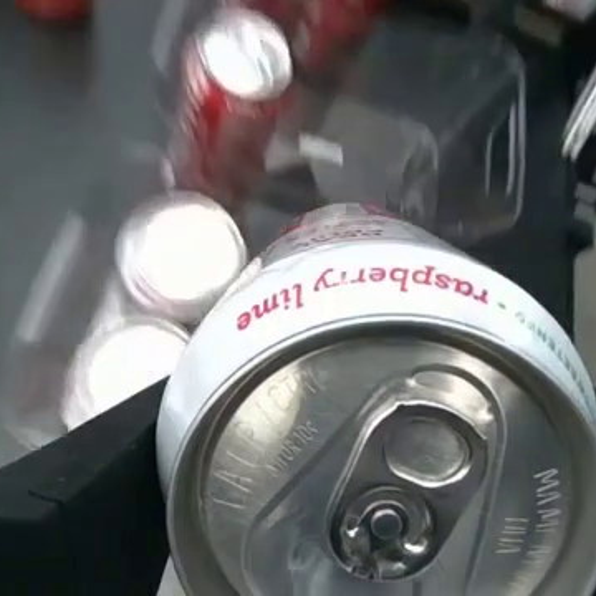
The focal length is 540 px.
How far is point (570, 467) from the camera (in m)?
0.073
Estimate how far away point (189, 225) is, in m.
0.271
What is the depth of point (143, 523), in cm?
8.0
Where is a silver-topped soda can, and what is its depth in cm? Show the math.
Location: (384, 462)
Edges: (164, 400), (595, 400)
Apparent span = 595 - 164 = 431 px
Real span ~ 6.0 cm
Depth = focal length * real span / apparent span = 540 * 6.0 / 431 = 7.5 cm
